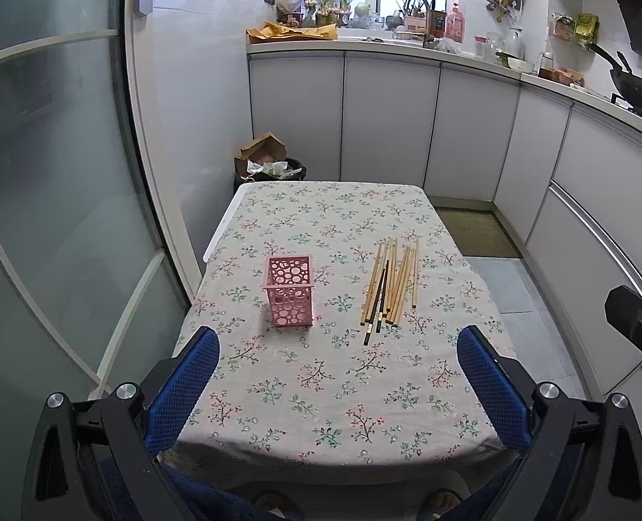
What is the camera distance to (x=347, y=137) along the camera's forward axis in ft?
3.916

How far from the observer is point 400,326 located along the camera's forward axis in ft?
1.624

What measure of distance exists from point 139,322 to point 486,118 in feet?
4.639

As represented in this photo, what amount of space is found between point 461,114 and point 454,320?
1003 millimetres

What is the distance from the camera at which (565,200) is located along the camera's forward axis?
0.748 m

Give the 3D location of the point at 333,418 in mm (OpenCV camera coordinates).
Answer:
(14, 221, 370)

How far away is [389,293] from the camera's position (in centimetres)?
54.4

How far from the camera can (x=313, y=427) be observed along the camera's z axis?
0.359 meters

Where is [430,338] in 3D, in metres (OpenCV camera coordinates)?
(0.187, 0.137, 0.471)

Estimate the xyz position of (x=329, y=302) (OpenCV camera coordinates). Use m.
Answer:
(0.016, 0.078, 0.544)

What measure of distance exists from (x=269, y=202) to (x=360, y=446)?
26.01 inches

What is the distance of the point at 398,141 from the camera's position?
118.1cm

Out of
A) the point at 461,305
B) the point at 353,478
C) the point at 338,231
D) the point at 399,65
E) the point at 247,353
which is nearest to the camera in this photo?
the point at 353,478

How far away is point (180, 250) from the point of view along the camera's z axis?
0.504 m

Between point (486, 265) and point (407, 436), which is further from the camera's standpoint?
point (486, 265)

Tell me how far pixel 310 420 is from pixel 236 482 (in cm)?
21.8

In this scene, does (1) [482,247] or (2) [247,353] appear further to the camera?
(1) [482,247]

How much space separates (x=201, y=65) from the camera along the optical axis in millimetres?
664

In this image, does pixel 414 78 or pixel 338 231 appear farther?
pixel 414 78

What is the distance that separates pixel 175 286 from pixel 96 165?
279 mm

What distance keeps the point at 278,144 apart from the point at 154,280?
838 millimetres

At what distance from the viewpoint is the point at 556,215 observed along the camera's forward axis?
2.636ft

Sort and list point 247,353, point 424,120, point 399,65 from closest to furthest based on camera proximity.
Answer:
1. point 247,353
2. point 399,65
3. point 424,120
